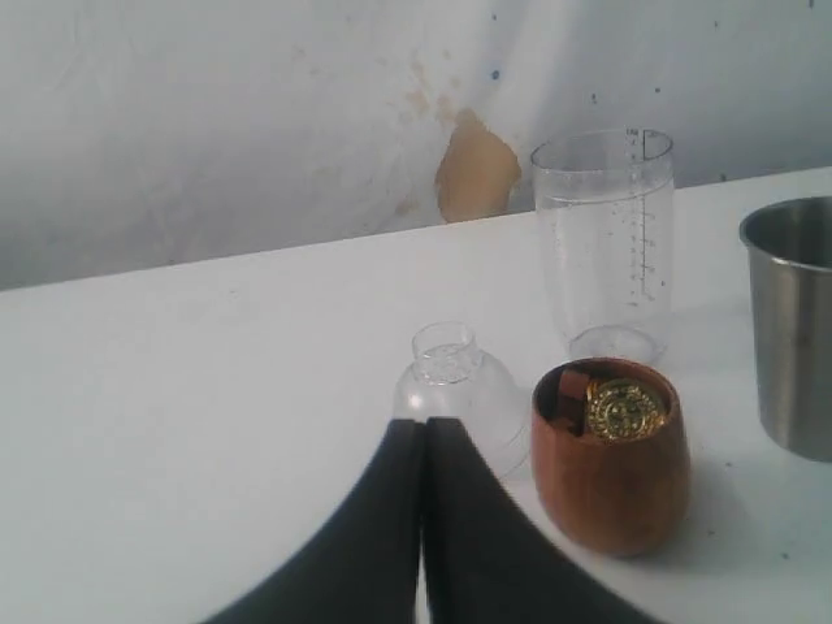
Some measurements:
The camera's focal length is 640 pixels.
Prompt: How far vertically does the brown cup at (616, 497) sit from the gripper's forward line, in the gripper's own frame? Answer in m. Roughly is fine. Count down as positive.
Response: 0.12

Prompt: Tell me the sideways distance I'd have to cover to line up with the frosted cup at (602, 182). Answer in m. Roughly is fine. Positive means right.
Response: 0.11

Prompt: How far forward must the end effector still travel before its fingertips draw level with the brown cup at (616, 497)? Answer in m. Roughly is fine.
Response: 0.13

Prompt: How far must I push the gripper forward so the fingertips line up with the frosted cup at (602, 182)? Answer in m. Roughly is fine.
Response: 0.28

Prompt: The brown cup at (616, 497) sideways from the fingers: how far? Answer in m. Roughly is fine. Use signs: + is right.
Response: 0.09

